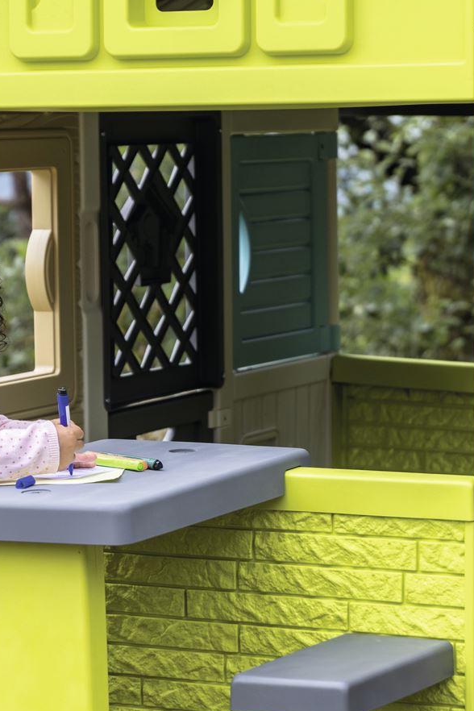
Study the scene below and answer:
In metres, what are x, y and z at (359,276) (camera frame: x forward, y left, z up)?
(11.54, -0.77, 0.49)

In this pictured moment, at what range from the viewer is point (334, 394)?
6.88 metres

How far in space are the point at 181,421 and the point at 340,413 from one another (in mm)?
1093

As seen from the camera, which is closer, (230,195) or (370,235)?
(230,195)

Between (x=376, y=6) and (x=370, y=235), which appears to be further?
(x=370, y=235)

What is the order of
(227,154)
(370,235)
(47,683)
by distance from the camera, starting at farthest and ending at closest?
(370,235)
(227,154)
(47,683)

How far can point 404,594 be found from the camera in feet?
13.6

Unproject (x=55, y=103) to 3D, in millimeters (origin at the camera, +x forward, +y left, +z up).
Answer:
(4284, 427, 592)

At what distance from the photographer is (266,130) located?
20.9 feet

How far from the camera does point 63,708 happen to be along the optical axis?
3.78 metres

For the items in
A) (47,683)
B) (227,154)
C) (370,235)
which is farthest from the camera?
(370,235)

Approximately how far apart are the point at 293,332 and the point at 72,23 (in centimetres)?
256

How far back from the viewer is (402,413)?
6756 mm

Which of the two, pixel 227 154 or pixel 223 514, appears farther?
pixel 227 154

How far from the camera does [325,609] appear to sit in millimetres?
4238

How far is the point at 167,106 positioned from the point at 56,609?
1229mm

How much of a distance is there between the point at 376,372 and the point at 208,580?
250cm

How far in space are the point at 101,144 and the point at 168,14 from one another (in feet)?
3.97

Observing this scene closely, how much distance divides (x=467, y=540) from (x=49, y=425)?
0.96 m

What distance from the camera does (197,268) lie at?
240 inches

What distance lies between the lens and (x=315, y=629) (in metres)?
4.25

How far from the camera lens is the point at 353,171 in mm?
11737

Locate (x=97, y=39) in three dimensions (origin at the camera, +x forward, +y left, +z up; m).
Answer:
(4.24, 0.32, 0.74)
